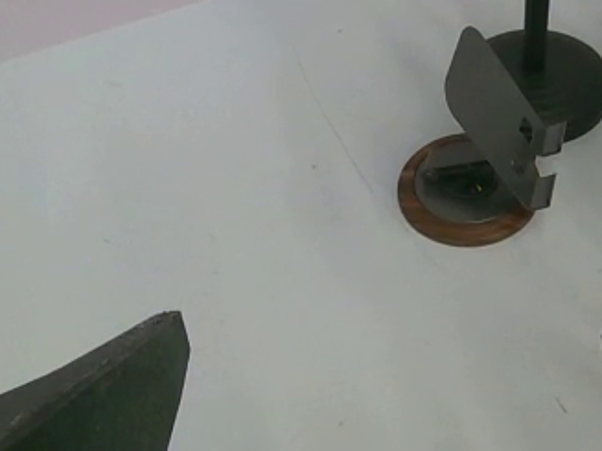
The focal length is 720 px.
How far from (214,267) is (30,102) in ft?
0.809

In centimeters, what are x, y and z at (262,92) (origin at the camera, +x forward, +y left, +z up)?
(56.4, 2.8, 10.2)

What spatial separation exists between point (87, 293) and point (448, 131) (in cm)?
26.2

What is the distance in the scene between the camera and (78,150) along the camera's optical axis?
22.10 inches

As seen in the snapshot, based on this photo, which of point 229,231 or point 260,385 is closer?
point 260,385

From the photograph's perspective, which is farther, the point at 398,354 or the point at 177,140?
the point at 177,140

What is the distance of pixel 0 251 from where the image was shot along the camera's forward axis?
513 millimetres

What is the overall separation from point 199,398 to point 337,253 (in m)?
0.120

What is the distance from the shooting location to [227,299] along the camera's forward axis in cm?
45.1

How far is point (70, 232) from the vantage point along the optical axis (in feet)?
1.678

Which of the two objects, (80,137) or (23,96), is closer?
(80,137)

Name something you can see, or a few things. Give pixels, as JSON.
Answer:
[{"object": "ring stand", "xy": [479, 148]}]

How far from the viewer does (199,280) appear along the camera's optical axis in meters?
0.464

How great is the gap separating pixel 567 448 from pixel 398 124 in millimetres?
258

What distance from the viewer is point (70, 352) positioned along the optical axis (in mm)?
450

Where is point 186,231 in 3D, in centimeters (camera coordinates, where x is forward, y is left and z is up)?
(49.1, 7.3, -0.4)

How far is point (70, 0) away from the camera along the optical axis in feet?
2.056

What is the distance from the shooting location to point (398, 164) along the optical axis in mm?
491
